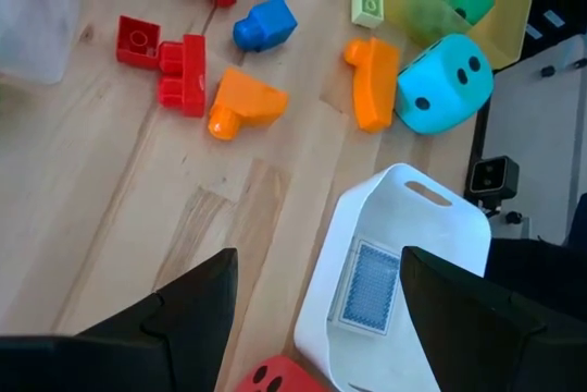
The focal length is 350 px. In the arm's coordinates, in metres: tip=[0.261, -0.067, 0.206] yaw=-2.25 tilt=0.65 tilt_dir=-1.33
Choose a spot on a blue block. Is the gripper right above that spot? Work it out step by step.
Blue block: at (445, 81)
Where the gripper would land: (198, 256)
Error right in the image ~ 0.228 m
Error up in the image ~ 0.175 m
Image right, in the arm's axes = (cos(yaw), sin(yaw)) = (cos(-2.25), sin(-2.25)) = (-0.628, -0.778)
Image up, in the arm's axes = (-sin(yaw), cos(yaw)) = (0.778, -0.628)
Move = error right * image right + error up * image up = 0.228 * (-0.628, -0.778) + 0.175 * (0.778, -0.628) = (-0.007, -0.287) m
Target = tip + move = (0.261, -0.067) + (-0.007, -0.287) = (0.254, -0.354) m
Length of the move = sqrt((-0.007)**2 + (-0.287)**2) = 0.287 m
Lined up (within 0.02 m)? 0.287 >= 0.02, so no
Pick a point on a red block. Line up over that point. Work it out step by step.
Red block: at (182, 56)
Where the gripper would land: (198, 256)
Error right in the image ~ -0.024 m
Error up in the image ~ 0.170 m
Image right, in the arm's axes = (cos(yaw), sin(yaw)) = (cos(-2.25), sin(-2.25)) = (-0.628, -0.778)
Image up, in the arm's axes = (-sin(yaw), cos(yaw)) = (0.778, -0.628)
Move = error right * image right + error up * image up = -0.024 * (-0.628, -0.778) + 0.170 * (0.778, -0.628) = (0.147, -0.088) m
Target = tip + move = (0.261, -0.067) + (0.147, -0.088) = (0.408, -0.155) m
Length of the move = sqrt(0.147**2 + (-0.088)**2) = 0.171 m
Lined up before moving (within 0.02 m)? 0.171 >= 0.02, so no
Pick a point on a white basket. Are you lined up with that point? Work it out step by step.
White basket: at (367, 360)
Where the gripper would land: (198, 256)
Error right in the image ~ 0.166 m
Error up in the image ~ -0.104 m
Image right, in the arm's axes = (cos(yaw), sin(yaw)) = (cos(-2.25), sin(-2.25)) = (-0.628, -0.778)
Image up, in the arm's axes = (-sin(yaw), cos(yaw)) = (0.778, -0.628)
Move = error right * image right + error up * image up = 0.166 * (-0.628, -0.778) + (-0.104) * (0.778, -0.628) = (-0.185, -0.064) m
Target = tip + move = (0.261, -0.067) + (-0.185, -0.064) = (0.076, -0.131) m
Length of the move = sqrt((-0.185)**2 + (-0.064)**2) = 0.196 m
Lined up (within 0.02 m)? 0.196 >= 0.02, so no
